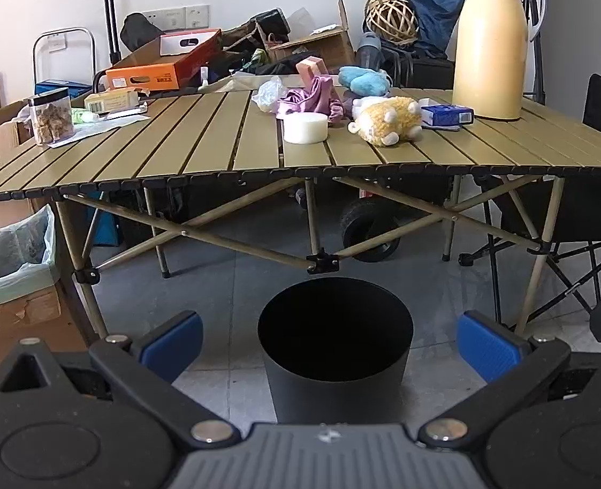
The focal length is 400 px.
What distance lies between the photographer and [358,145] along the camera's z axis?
1.671 ft

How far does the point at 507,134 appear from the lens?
573mm

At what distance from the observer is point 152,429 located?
0.061 metres

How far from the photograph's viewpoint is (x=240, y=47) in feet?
3.951

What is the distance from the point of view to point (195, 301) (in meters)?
1.022

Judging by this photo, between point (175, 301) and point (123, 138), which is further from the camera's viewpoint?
point (175, 301)

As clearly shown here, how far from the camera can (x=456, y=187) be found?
3.288 ft

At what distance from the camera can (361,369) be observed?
27.55 inches

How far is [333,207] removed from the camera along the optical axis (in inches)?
56.82

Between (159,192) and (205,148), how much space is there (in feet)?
1.834

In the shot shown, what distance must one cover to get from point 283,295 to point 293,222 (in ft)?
2.520

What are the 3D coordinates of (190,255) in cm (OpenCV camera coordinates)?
(-33.9, 3.7, 120.2)

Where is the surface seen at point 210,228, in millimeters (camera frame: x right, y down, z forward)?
(-305, -50, 1337)

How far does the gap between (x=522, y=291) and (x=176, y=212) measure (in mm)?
986

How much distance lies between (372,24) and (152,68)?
0.780 m

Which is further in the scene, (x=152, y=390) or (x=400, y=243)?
(x=400, y=243)

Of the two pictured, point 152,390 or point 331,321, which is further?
point 331,321

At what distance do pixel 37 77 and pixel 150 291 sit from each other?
3.479ft

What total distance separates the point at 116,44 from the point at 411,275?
1171 mm

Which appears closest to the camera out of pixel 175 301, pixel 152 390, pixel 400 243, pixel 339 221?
pixel 152 390

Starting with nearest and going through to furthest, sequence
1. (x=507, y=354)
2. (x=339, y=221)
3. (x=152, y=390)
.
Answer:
1. (x=152, y=390)
2. (x=507, y=354)
3. (x=339, y=221)

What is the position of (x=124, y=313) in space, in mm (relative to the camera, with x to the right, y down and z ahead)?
(-465, 185, 980)

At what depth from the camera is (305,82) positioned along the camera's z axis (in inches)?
23.81
